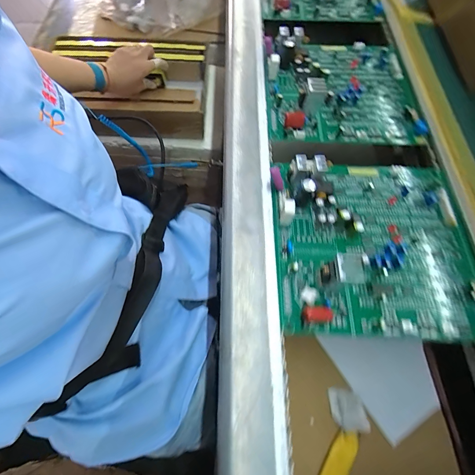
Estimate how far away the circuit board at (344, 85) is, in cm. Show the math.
Edge pixels: (265, 91), (414, 97)
Physical size ≈ 18.3 cm
Size in pixels = √((414 − 265)² + (97 − 91)²) = 149 px
Focal length ≈ 290 px
Distance = focal length × physical size ÷ size in pixels = 290 × 18.3 ÷ 149 = 35.6 cm
